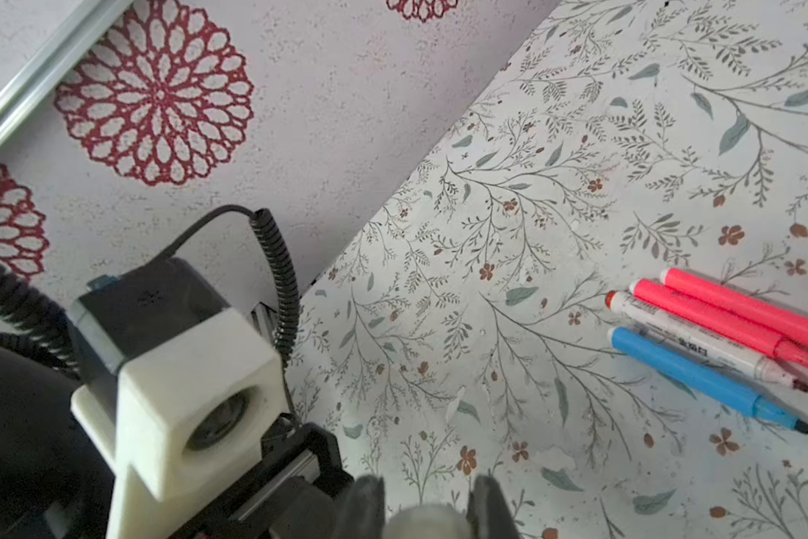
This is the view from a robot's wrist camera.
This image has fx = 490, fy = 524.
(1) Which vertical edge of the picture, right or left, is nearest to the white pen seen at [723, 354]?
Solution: Right
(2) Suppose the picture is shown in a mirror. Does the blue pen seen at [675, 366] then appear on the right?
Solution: No
